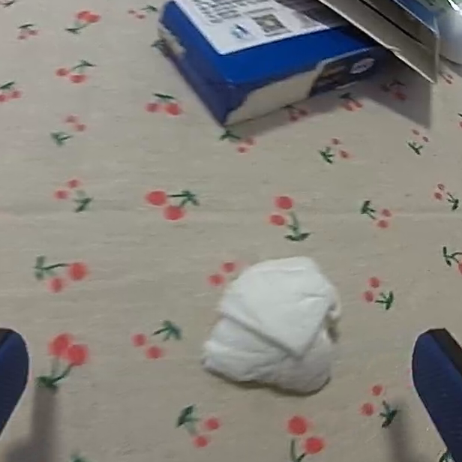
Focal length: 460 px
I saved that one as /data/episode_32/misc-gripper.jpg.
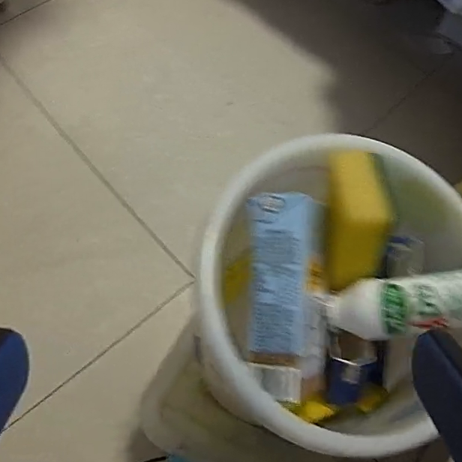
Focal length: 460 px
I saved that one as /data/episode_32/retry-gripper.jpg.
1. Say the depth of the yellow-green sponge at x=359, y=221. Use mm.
approximately 244 mm
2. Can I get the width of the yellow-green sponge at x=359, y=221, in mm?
approximately 39 mm
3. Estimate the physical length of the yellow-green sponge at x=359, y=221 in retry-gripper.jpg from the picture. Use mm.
approximately 80 mm
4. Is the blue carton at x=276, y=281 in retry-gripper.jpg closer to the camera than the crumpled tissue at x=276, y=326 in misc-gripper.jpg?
no
